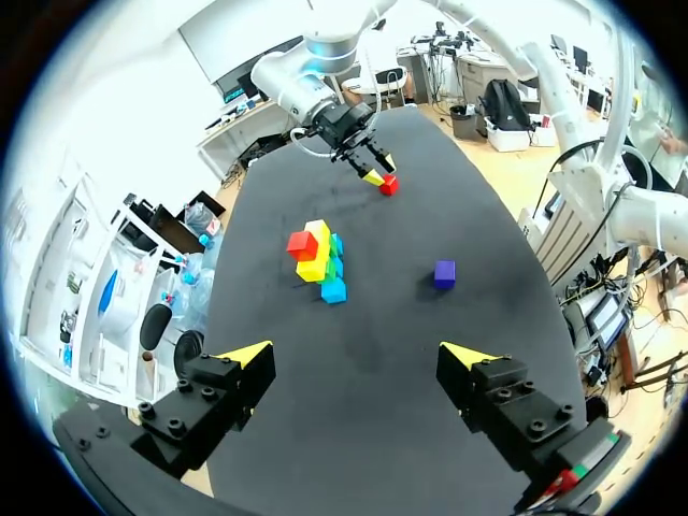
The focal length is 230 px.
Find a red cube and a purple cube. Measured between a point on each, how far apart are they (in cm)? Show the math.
Red cube: pixel (302, 246), depth ~ 29.1 cm
Purple cube: pixel (445, 269), depth ~ 30.8 cm
Gap across the image ~ 20.1 cm
Depth gap = 30.8 - 29.1 = 1.7 cm
Distance = sqrt(gap across the image**2 + depth gap**2) = sqrt(20.1**2 + 1.7**2) = 20.2 cm
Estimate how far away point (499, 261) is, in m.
0.313
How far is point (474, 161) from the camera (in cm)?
148.3
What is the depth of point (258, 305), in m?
0.413
